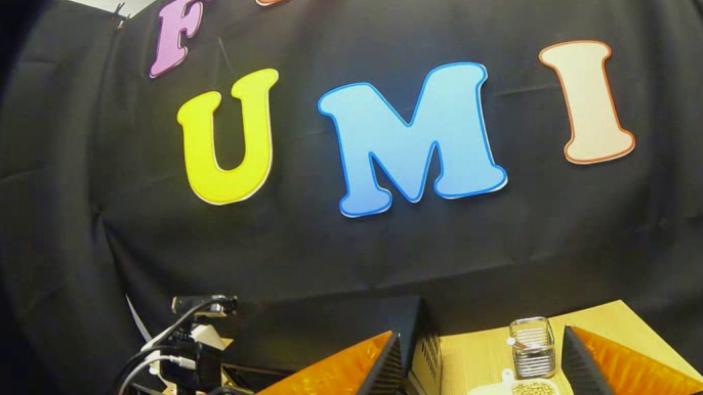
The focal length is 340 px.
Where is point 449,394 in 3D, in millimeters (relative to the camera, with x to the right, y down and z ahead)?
(135, 392, 460)

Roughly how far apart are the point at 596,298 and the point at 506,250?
0.266m

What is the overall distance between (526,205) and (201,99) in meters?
0.811

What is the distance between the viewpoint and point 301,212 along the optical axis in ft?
2.307

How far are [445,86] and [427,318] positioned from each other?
1.635ft

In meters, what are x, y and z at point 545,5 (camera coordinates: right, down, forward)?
(0.367, -0.485, 0.501)

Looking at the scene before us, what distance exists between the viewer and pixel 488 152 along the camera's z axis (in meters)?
0.575

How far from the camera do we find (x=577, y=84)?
502mm

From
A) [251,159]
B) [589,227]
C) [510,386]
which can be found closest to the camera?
[510,386]

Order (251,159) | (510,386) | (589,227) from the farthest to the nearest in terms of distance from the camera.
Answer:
(251,159) > (589,227) > (510,386)

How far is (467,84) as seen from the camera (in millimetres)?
572

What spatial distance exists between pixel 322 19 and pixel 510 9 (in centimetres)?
41.4

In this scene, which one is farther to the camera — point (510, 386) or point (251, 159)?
point (251, 159)

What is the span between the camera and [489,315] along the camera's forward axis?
61.9 cm

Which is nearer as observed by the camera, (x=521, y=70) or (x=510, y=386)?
(x=510, y=386)

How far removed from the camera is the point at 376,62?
622 mm

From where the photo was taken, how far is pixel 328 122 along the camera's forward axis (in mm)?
663

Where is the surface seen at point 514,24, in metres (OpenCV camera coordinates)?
(0.301, -0.418, 0.530)

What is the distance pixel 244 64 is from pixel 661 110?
3.161 feet

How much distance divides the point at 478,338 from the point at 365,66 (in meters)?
0.693

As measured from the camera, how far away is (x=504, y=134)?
1.852 ft

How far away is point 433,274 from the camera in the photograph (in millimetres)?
640

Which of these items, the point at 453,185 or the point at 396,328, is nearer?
the point at 396,328
